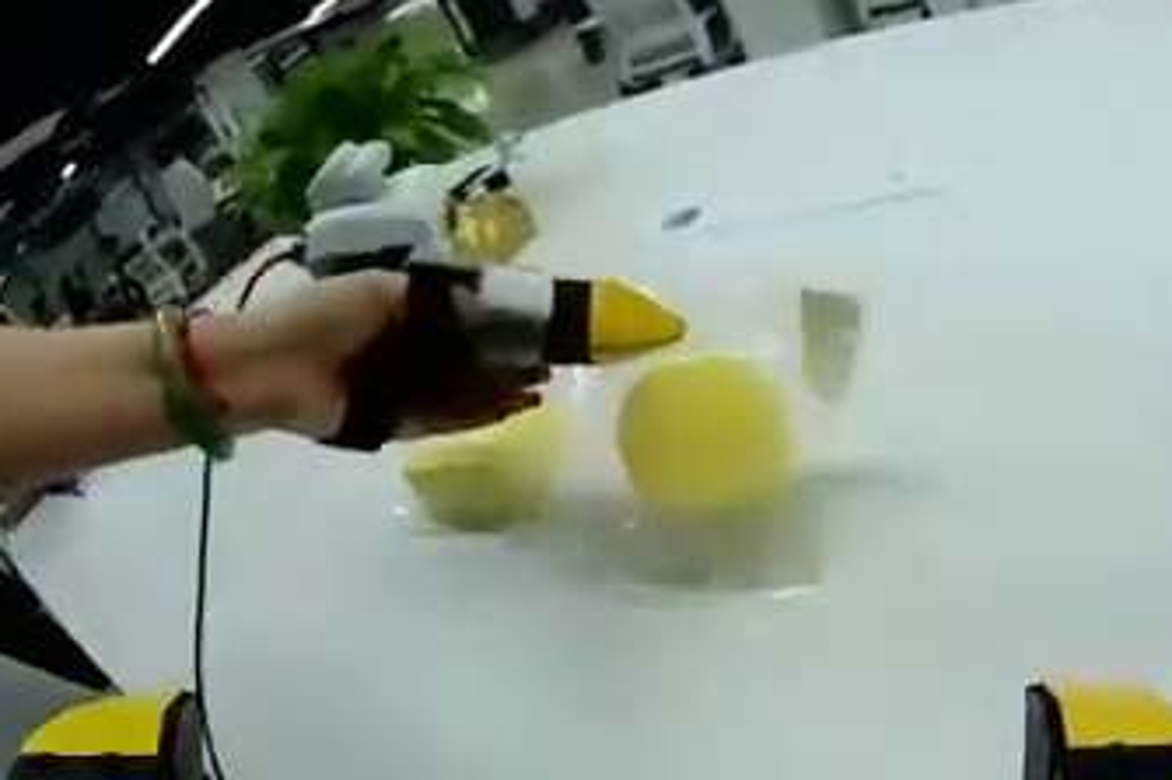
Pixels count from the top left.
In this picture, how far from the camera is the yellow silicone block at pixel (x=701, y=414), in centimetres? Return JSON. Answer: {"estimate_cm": 34.2}
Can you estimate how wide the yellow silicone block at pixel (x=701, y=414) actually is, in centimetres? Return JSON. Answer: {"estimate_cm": 8.2}
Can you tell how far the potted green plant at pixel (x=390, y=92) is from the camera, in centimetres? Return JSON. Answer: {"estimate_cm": 85.7}
